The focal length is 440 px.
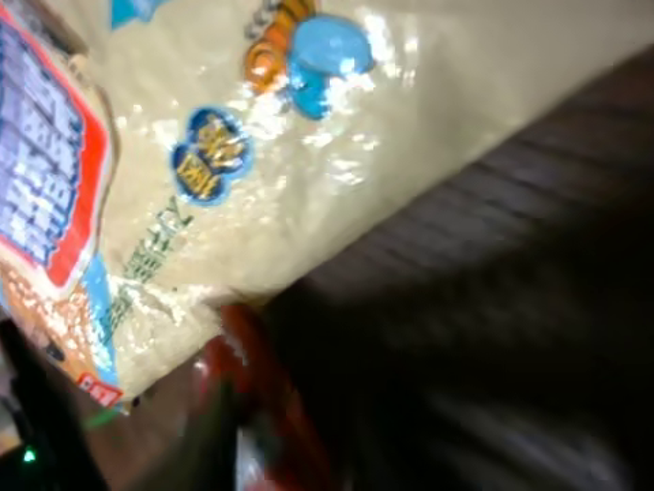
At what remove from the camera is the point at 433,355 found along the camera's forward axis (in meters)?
0.08

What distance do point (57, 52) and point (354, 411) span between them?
8.3cm

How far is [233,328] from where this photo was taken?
96mm

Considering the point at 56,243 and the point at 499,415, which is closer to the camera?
the point at 499,415

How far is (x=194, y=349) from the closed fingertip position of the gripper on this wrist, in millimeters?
39

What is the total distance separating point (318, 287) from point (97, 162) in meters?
0.05

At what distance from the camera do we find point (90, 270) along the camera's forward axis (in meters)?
0.12

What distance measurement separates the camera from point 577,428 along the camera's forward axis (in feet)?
0.21

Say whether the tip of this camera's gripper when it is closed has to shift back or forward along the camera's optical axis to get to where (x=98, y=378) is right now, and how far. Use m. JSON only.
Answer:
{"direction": "forward", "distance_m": 0.059}

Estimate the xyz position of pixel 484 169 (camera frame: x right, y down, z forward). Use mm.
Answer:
(22, -10, 63)

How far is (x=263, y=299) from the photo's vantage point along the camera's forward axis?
95 millimetres

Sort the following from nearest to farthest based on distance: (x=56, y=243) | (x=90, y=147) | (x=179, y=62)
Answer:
(x=179, y=62)
(x=90, y=147)
(x=56, y=243)

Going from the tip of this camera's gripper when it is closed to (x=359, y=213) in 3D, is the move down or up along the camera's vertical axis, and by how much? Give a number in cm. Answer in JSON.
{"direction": "up", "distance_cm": 3.9}

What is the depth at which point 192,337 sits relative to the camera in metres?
0.11

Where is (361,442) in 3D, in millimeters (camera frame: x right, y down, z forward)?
(5, 31, 70)

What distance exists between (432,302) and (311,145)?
0.03 metres

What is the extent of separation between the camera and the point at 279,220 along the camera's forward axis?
2.92 inches

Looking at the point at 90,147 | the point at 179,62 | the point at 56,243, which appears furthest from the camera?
the point at 56,243

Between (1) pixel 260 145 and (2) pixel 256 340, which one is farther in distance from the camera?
(2) pixel 256 340

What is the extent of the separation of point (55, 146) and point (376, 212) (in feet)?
0.24

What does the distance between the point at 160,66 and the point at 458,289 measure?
0.192ft

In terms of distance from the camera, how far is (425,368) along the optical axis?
80 millimetres

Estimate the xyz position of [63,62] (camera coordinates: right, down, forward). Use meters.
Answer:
(-0.049, -0.034, 0.077)

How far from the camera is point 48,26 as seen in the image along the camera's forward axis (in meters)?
0.07

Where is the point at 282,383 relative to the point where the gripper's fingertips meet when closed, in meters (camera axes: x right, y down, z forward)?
(0.000, -0.005, 0.000)

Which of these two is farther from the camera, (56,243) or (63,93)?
(56,243)
